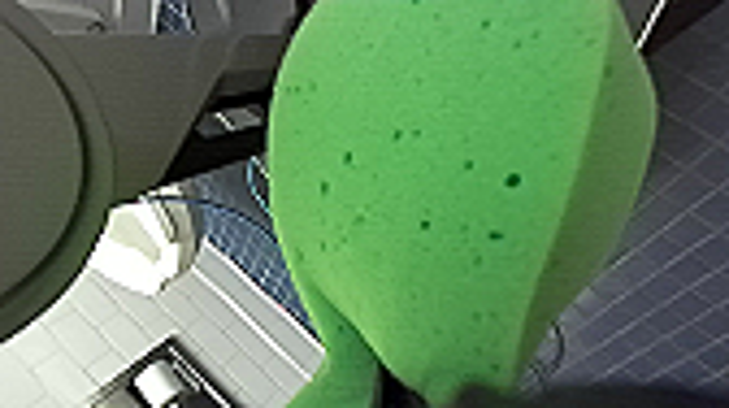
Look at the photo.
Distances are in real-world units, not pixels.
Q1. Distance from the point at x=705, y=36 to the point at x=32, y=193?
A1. About 754 millimetres, straight-line.

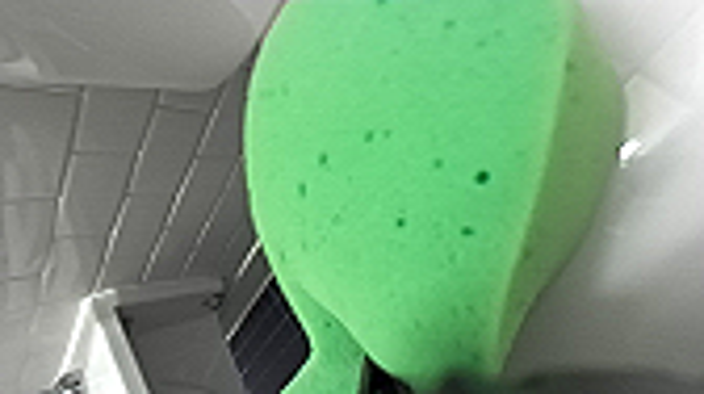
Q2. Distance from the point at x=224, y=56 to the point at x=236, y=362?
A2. About 1082 millimetres, straight-line.

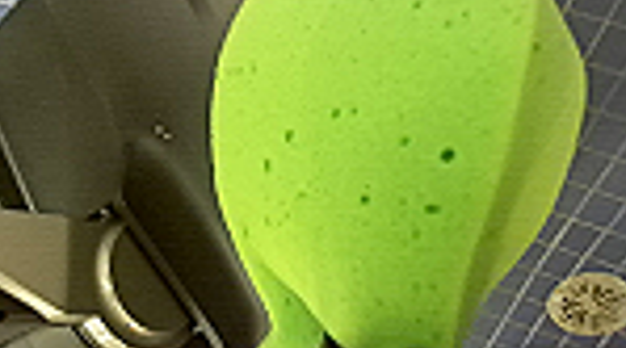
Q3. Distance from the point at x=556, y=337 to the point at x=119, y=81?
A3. About 778 millimetres, straight-line.

